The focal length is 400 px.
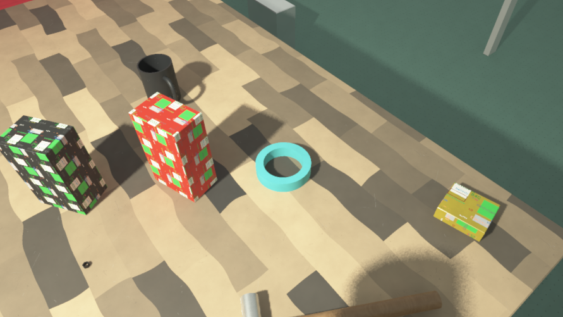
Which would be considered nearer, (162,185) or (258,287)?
(258,287)

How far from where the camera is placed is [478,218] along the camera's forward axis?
0.65 meters

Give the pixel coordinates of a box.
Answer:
(175, 145)

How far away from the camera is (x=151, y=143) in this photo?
2.182 ft

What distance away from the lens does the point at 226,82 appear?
37.98 inches

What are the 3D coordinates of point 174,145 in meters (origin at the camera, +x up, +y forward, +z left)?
(0.021, 0.617, 0.168)

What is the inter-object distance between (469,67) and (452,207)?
2.14 metres

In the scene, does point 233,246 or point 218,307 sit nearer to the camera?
point 218,307

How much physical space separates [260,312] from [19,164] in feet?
1.49

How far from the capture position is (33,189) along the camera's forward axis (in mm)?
698

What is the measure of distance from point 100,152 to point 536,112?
2276 millimetres

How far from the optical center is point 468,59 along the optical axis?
8.386 ft

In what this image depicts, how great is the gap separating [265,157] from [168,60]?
330 millimetres

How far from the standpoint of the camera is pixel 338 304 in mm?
590

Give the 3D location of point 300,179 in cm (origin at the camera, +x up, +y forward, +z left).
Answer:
(-3.8, 72.3, -3.4)

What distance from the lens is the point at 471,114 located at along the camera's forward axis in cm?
219.7

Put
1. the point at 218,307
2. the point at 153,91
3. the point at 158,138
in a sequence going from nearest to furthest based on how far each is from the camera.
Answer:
the point at 218,307 → the point at 158,138 → the point at 153,91

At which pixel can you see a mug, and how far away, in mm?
[158,78], 846 mm

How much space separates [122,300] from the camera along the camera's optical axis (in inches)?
23.69
